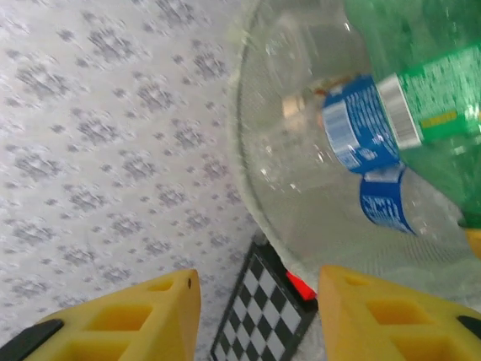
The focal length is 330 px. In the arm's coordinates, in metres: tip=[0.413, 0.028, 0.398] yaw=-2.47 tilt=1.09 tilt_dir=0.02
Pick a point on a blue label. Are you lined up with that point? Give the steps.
Blue label: at (381, 202)
Where the gripper would land if it went straight down: (464, 245)
Offset right in the picture ≈ -0.066 m
Offset up in the picture ≈ 0.021 m
Picture right, in the arm's axes = (cos(yaw), sin(yaw)) = (cos(-2.47), sin(-2.47)) = (-0.783, -0.622)
Picture up, in the arm's axes = (-sin(yaw), cos(yaw)) = (0.622, -0.783)
Move = offset right · picture right + offset up · picture up = -0.066 · (-0.783, -0.622) + 0.021 · (0.622, -0.783) = (0.065, 0.025) m
Goal = tip + move = (0.413, 0.028) + (0.065, 0.025) = (0.478, 0.053) m
Length of the move = √(0.065² + 0.025²) = 0.070 m
Lined up (within 0.02 m)? 0.070 ≥ 0.02, so no
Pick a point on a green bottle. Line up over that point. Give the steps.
Green bottle: at (440, 57)
Where the gripper would land if it went straight down: (464, 245)
Offset right in the picture ≈ 0.016 m (measured parallel to the ground, though from here the point appears left of the landing spot)
Offset up in the picture ≈ 0.080 m
Picture right, in the arm's axes = (cos(yaw), sin(yaw)) = (cos(-2.47), sin(-2.47)) = (-0.783, -0.622)
Picture up, in the arm's axes = (-sin(yaw), cos(yaw)) = (0.622, -0.783)
Move = offset right · picture right + offset up · picture up = 0.016 · (-0.783, -0.622) + 0.080 · (0.622, -0.783) = (0.037, -0.073) m
Goal = tip + move = (0.413, 0.028) + (0.037, -0.073) = (0.450, -0.045) m
Length of the move = √(0.037² + (-0.073)²) = 0.082 m
Lined up to begin with (within 0.02 m)? 0.082 ≥ 0.02, so no
